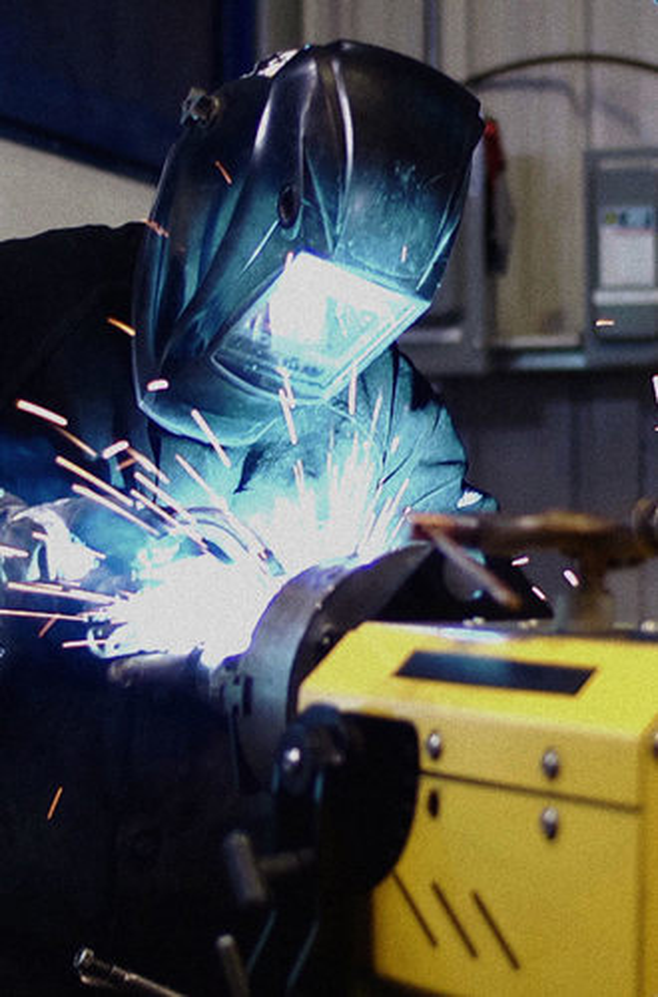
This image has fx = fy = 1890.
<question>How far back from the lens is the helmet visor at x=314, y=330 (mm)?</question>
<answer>1452mm</answer>
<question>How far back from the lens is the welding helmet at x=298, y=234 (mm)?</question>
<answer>1355mm</answer>
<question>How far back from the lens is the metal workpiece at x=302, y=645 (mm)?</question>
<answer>1106mm</answer>
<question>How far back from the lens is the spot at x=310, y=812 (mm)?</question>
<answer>1045mm</answer>
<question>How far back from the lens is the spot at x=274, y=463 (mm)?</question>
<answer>1641mm</answer>
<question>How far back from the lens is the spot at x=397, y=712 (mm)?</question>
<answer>1054mm</answer>
